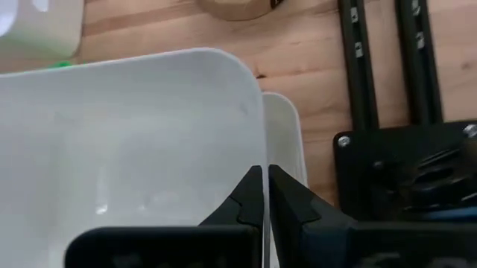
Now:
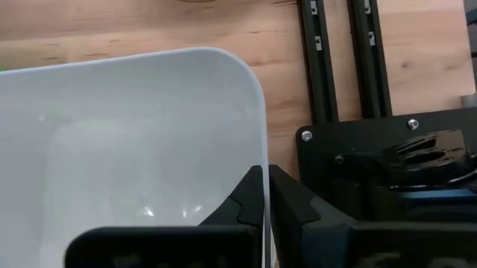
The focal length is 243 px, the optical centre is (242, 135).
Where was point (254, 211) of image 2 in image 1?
on the gripper
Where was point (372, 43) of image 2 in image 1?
[420, 45]
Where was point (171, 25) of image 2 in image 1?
[221, 43]
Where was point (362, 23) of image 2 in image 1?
[409, 26]
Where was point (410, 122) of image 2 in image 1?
[466, 129]
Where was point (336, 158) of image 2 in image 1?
[375, 164]
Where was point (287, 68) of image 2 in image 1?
[327, 75]
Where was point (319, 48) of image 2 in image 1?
[359, 54]
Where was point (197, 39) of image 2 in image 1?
[242, 53]
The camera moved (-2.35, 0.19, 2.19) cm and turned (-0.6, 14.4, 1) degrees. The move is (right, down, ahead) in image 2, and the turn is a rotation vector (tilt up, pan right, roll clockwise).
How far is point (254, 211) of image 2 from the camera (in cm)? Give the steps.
In image 1: it moves with the camera, so can't triangulate
Depth ≈ 6.5 cm
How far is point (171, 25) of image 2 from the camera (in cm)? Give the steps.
In image 1: (221, 43)
Lens distortion: small
Without the rotation = (221, 43) rotated by (0.6, -14.4, -1) degrees = (155, 36)
Disparity in x = 155 − 171 = -16 px
Pixels from centre = 155 − 242 = -87 px
Depth = (focal length × move right − pixels from centre × move ahead) / disparity = (243 × (-2.35) − (-87) × 2.19) / (-16) = (-571.05 − (-190.53)) / (-16) = -380.52 / (-16) = 23.8 cm
